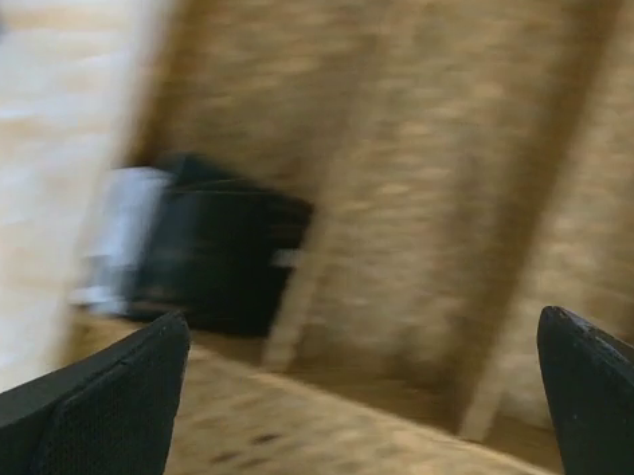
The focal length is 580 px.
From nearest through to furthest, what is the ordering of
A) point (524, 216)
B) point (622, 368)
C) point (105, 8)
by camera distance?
point (622, 368) < point (524, 216) < point (105, 8)

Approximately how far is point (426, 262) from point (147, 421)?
189 mm

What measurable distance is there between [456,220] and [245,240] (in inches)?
4.15

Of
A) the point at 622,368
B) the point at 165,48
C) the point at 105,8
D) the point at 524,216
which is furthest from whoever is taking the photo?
the point at 105,8

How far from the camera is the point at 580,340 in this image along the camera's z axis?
0.117m

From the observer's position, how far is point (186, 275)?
0.783 ft

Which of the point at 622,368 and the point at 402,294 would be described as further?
the point at 402,294

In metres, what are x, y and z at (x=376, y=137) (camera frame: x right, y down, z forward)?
(0.030, -0.049, 0.283)

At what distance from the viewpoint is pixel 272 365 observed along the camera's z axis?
0.779ft

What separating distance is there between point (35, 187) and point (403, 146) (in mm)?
179

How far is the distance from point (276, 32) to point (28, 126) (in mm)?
126

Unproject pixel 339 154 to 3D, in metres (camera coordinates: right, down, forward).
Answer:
(0.011, -0.040, 0.284)

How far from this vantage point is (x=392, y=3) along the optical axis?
0.279 m

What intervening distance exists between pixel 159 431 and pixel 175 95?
0.180m

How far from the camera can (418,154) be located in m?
0.283

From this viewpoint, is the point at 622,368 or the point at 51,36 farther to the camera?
the point at 51,36

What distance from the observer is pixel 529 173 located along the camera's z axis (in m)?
0.274

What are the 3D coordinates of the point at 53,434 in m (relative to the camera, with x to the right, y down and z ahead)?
(-0.038, 0.028, 0.086)

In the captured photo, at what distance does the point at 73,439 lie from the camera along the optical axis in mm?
92

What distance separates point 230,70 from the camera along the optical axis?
0.930 feet

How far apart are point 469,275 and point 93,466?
21.9 centimetres

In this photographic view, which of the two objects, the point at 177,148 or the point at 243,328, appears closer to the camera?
the point at 243,328

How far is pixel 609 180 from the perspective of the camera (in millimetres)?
280
